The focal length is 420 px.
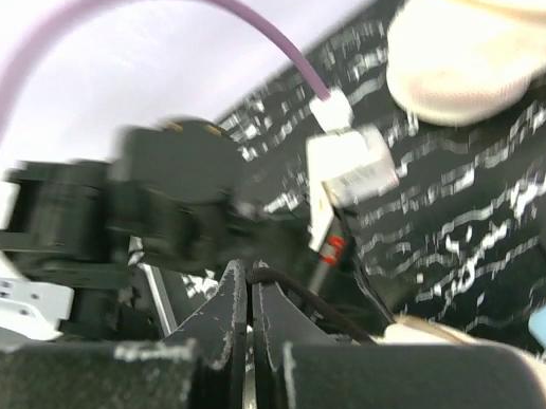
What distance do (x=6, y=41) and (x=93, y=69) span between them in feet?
0.362

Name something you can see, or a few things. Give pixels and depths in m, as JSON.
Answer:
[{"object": "black strap", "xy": [335, 314], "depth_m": 0.305}]

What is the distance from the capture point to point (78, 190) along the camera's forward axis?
26.5cm

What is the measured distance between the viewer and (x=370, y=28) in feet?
2.081

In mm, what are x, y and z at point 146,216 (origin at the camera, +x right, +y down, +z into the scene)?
(-72, 7, 233)

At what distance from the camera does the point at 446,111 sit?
19.04 inches

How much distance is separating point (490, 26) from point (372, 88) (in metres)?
0.184

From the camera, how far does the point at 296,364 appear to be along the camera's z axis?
3.4cm

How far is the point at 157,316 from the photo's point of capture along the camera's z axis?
563mm

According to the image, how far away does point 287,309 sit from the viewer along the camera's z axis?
97 millimetres

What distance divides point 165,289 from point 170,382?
583 millimetres

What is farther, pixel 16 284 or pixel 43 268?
pixel 16 284

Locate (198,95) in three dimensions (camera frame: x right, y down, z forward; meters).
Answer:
(-0.126, -0.182, 0.693)

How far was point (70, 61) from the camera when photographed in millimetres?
570

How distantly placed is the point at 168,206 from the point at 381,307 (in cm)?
19.3

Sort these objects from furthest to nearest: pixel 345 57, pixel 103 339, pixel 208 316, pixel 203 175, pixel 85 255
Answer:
1. pixel 345 57
2. pixel 103 339
3. pixel 85 255
4. pixel 203 175
5. pixel 208 316

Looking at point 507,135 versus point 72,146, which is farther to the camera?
point 72,146

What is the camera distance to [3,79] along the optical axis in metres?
0.547
